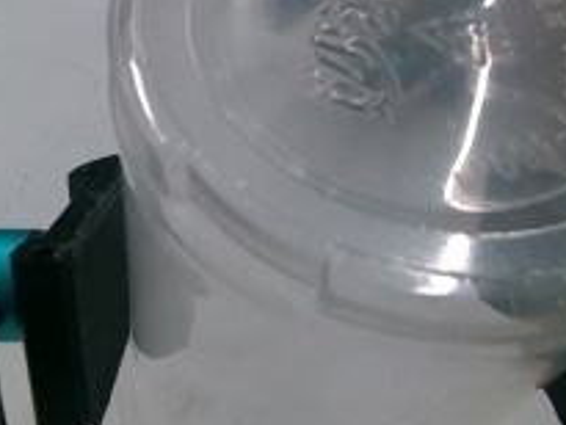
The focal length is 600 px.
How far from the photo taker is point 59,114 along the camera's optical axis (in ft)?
1.246

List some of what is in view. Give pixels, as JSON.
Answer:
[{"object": "clear lid", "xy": [434, 78]}, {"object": "cup", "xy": [407, 202]}]

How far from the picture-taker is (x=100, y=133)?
1.217ft

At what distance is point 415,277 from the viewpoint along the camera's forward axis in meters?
0.070

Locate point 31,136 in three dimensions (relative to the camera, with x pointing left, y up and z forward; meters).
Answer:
(0.155, 0.047, 0.361)

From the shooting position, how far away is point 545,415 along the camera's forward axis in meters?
0.264

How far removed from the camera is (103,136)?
0.368 metres

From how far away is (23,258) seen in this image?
7.7cm

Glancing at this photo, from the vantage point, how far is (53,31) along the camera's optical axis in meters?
0.447

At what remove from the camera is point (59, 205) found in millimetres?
321
